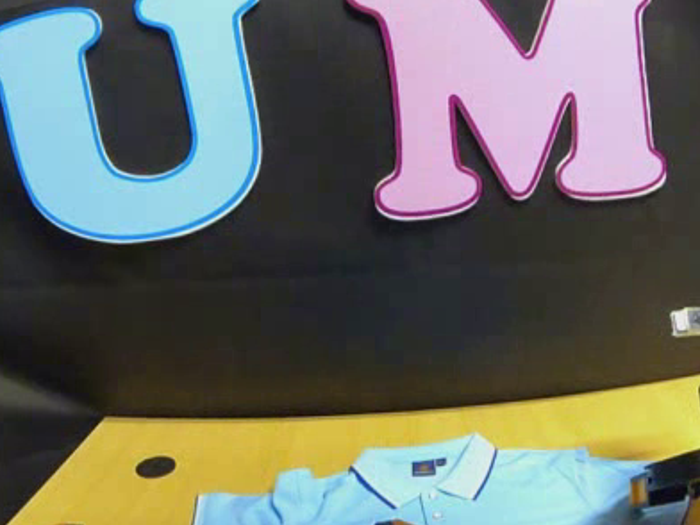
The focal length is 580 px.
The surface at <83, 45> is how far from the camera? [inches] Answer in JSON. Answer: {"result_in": 20}
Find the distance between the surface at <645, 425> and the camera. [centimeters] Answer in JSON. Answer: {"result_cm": 65}
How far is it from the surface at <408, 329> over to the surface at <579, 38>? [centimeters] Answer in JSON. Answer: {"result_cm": 42}
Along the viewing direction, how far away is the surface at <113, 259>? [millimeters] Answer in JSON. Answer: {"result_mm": 613}
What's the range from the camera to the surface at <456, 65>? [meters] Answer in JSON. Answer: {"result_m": 0.55}
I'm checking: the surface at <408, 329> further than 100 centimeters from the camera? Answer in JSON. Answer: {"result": false}
